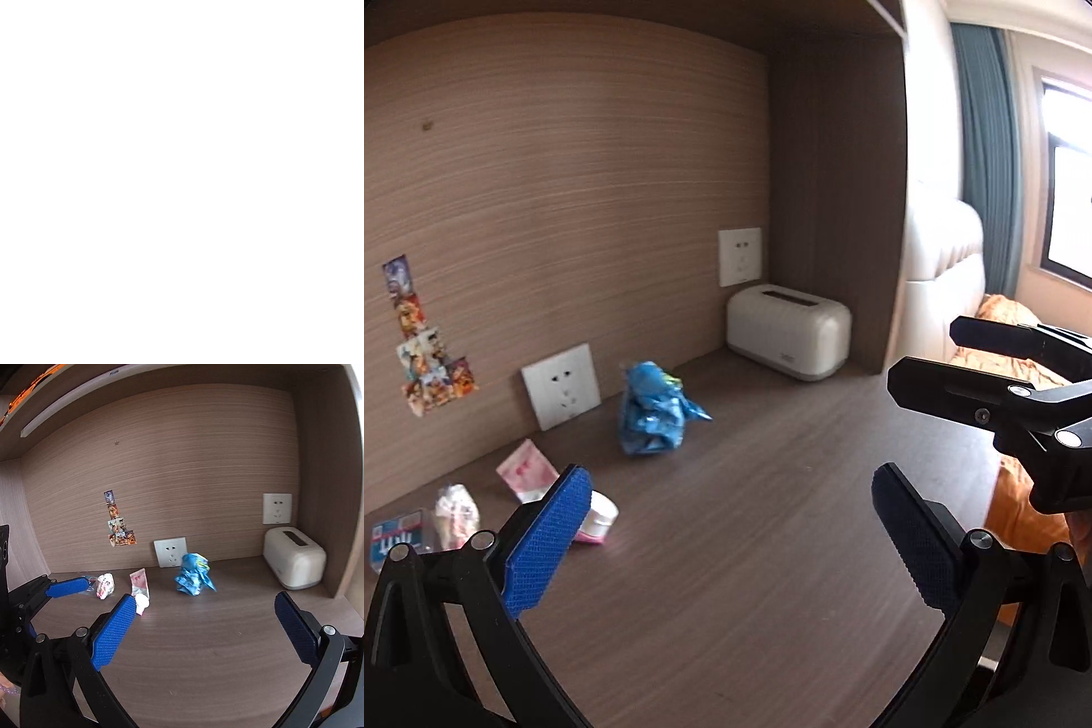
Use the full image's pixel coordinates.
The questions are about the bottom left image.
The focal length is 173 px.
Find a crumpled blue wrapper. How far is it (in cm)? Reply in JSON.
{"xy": [194, 577], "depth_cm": 34.1}
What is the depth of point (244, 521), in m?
0.446
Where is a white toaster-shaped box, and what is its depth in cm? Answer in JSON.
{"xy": [294, 557], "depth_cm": 31.7}
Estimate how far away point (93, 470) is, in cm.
35.3
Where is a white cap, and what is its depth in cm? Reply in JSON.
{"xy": [142, 602], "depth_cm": 31.5}
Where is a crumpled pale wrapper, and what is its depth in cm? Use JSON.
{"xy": [105, 585], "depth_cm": 36.2}
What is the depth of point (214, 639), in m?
0.266
